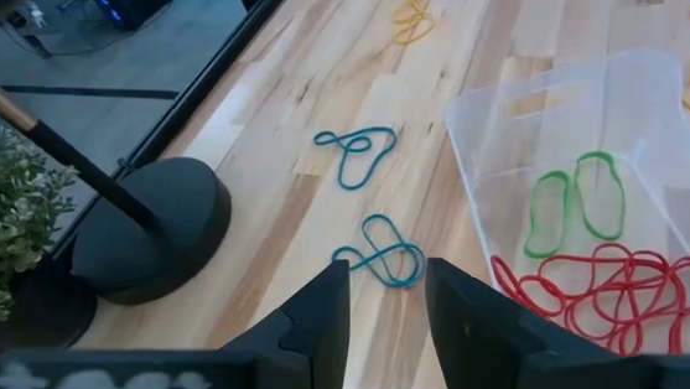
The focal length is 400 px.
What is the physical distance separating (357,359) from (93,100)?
2.752 meters

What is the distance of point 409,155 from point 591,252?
0.163 metres

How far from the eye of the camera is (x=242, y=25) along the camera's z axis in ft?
1.946

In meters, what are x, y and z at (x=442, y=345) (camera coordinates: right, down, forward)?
(0.022, 0.034, 0.089)

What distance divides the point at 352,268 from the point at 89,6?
11.772 ft

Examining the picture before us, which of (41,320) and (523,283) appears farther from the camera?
(41,320)

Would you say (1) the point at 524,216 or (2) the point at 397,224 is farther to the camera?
(2) the point at 397,224

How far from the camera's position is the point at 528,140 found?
13.05 inches

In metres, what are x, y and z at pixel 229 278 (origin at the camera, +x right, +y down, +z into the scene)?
(-0.096, 0.070, 0.336)

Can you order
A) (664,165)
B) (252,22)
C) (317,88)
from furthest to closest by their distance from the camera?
(252,22) → (317,88) → (664,165)

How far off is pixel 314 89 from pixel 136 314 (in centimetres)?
29.2

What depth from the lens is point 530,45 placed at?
1.326 feet

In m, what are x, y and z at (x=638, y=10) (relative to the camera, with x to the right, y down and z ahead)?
(0.289, -0.181, 0.389)

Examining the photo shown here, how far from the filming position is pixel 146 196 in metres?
0.392

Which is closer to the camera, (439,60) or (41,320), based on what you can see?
(41,320)

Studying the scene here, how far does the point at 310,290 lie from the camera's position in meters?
0.083

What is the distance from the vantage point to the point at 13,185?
266mm

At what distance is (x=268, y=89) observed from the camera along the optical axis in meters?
0.495

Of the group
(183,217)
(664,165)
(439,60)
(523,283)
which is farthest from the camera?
(439,60)

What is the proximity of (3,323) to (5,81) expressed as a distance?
3743 millimetres

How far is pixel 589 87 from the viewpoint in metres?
0.348

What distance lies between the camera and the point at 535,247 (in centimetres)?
27.3

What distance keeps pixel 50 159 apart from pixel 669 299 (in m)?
0.429
